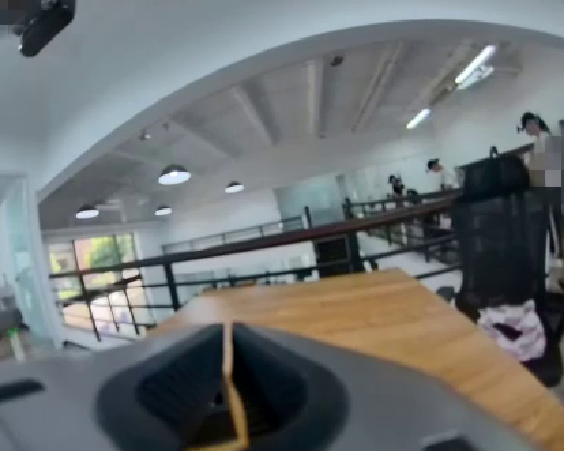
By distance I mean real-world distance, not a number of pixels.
distance between point x=111, y=172 and point x=294, y=146 - 611 cm.
distance between point x=112, y=93 and point x=195, y=70 - 97 cm.
distance between point x=150, y=64 and point x=127, y=177 - 597 cm.
point x=294, y=146 compared to point x=195, y=70, nearer - Point x=195, y=70.
distance from camera to point x=375, y=72 - 365 cm.
closer to viewer point x=150, y=64 vs point x=111, y=172 - Point x=150, y=64.
point x=127, y=177 depth from viewpoint - 555 cm.
